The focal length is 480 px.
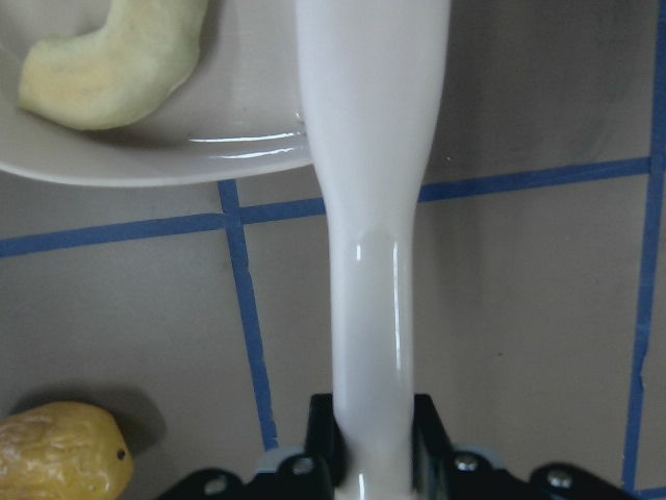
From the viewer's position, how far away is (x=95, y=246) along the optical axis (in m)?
0.29

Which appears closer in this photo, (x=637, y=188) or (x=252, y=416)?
(x=637, y=188)

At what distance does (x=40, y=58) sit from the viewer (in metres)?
0.22

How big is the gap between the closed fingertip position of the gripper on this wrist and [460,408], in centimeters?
19.7

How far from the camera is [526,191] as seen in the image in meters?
0.29

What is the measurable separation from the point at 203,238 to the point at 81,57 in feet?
0.38

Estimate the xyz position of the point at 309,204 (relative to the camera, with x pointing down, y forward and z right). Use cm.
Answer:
(-2.5, 28.7, -1.8)

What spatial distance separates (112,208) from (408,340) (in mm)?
217

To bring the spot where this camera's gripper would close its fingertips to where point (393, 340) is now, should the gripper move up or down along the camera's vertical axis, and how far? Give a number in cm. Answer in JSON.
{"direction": "up", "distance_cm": 3.4}

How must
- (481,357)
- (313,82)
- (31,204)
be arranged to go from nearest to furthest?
1. (313,82)
2. (31,204)
3. (481,357)

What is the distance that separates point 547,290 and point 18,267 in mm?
331

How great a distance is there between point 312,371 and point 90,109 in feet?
0.67

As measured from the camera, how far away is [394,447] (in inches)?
5.34

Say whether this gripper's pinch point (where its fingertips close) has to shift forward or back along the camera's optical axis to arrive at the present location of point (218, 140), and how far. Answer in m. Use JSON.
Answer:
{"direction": "forward", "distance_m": 0.094}

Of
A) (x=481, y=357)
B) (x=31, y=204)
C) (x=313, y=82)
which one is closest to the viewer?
(x=313, y=82)

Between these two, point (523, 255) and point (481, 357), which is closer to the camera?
point (523, 255)

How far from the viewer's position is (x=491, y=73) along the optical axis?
26.9 cm

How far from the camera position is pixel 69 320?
303mm

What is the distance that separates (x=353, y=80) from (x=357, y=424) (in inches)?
3.68

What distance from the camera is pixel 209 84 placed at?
242 mm

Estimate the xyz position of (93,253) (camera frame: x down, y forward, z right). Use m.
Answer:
(0.004, 0.291, -0.149)

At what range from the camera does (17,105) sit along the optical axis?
0.759 feet

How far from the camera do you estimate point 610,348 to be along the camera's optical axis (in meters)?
0.32

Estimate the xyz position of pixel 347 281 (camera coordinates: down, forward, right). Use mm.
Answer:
(10, 134, 2)

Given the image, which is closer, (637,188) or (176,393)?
(637,188)

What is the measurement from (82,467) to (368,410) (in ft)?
0.74

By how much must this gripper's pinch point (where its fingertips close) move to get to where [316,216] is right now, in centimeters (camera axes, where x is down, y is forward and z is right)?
(-7.9, 13.1, -2.4)
